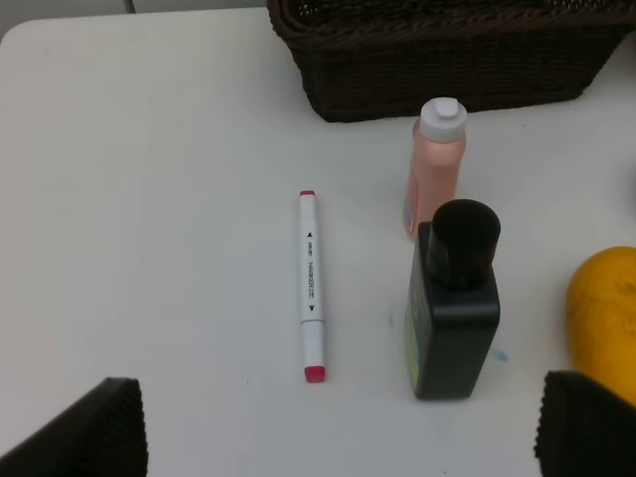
Q1. How far does the camera sit from the yellow-orange mango at (609, 311) in cm? No need to be exact. Format: JSON
A1. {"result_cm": 35}

Q2. Measure how far point (498, 142) and the yellow-orange mango at (609, 311) are from each other. Report lengths in cm. No need to be exact. Format: JSON
A2. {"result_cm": 20}

Q3. Report the point-to-point distance between the pink bottle at (436, 163) and the marker at (311, 285). Report lengths in cm. No need to be exact. Format: JSON
A3. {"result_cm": 11}

Q4. What depth does the camera see the pink bottle at (436, 163) at in cm? No need to be exact. Format: JSON
A4. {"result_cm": 39}

